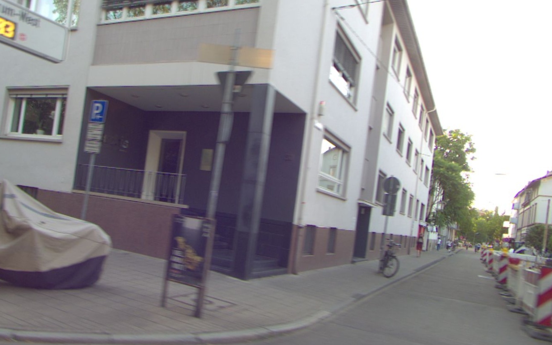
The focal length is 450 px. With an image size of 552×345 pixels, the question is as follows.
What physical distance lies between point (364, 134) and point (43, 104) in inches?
465

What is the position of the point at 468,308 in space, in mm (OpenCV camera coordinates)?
(4553, 3136, 11187)

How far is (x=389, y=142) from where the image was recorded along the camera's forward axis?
74.5 feet

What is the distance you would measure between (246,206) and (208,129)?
4.21m

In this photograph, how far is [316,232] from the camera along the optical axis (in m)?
13.3

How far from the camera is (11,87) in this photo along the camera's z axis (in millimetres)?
12869

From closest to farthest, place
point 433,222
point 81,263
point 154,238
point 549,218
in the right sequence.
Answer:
point 81,263 → point 154,238 → point 433,222 → point 549,218

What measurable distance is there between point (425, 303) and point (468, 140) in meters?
55.4

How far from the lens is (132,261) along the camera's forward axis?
30.9ft

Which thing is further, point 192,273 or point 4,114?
point 4,114

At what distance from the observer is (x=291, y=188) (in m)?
11.7

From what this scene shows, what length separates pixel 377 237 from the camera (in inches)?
871

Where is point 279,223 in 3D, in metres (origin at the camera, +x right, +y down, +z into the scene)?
(0.07, 1.28, 11.74)

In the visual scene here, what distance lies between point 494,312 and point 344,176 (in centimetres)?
649

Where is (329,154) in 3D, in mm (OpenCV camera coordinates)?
(1922, -610, 16941)

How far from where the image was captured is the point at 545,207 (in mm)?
63218

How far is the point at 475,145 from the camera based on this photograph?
214ft

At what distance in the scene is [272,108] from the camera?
9735 mm

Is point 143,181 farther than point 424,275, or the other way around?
point 424,275

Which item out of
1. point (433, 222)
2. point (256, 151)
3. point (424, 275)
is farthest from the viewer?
point (433, 222)

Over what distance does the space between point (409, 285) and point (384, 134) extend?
8243 mm

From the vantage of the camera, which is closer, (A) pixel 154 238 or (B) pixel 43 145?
(A) pixel 154 238

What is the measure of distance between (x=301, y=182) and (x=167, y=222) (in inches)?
147
